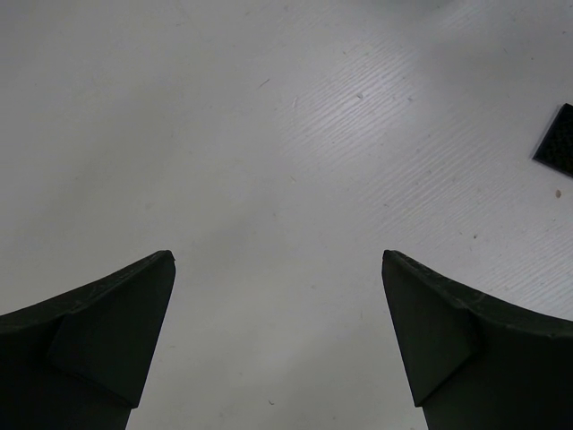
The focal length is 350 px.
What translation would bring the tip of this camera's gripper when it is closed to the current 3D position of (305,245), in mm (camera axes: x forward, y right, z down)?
(145, 20, 5)

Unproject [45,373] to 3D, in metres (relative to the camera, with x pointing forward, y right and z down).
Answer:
(0.074, -0.052, 0.032)

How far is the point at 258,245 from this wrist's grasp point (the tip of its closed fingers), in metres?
0.151

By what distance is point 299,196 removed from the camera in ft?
0.971

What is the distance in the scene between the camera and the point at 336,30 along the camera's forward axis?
0.968 feet

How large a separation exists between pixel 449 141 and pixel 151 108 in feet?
0.849

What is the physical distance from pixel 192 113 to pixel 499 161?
25.9cm

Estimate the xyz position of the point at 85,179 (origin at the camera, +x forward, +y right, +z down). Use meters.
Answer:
(0.322, -0.189, -0.037)

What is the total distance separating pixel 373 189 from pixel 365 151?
1.26 inches

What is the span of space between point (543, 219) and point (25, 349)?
12.72 inches

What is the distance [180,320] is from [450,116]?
0.285 metres

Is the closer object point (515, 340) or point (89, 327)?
point (515, 340)

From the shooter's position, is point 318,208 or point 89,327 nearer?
point 89,327

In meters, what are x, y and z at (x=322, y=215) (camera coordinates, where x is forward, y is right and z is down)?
(0.293, 0.028, -0.004)

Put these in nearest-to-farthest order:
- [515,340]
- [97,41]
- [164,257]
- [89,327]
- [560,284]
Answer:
[515,340], [89,327], [164,257], [560,284], [97,41]

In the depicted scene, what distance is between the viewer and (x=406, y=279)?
12.0 centimetres

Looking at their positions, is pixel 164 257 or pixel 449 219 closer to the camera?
pixel 164 257

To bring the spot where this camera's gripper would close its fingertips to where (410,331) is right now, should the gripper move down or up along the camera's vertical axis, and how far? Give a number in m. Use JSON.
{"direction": "down", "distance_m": 0.021}

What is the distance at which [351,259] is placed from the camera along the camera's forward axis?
0.948 ft

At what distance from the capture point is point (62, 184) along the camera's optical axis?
12.79 inches

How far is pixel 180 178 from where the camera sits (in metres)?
0.310

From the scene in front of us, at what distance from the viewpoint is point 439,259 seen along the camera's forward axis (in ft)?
0.919

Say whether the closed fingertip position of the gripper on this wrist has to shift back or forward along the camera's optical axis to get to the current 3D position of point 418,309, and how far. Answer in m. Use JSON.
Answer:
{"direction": "back", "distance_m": 0.041}

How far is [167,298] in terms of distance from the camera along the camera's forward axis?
0.147 meters

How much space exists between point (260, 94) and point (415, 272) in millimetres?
236

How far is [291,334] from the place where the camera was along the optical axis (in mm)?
294

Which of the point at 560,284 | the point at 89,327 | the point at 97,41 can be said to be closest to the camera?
the point at 89,327
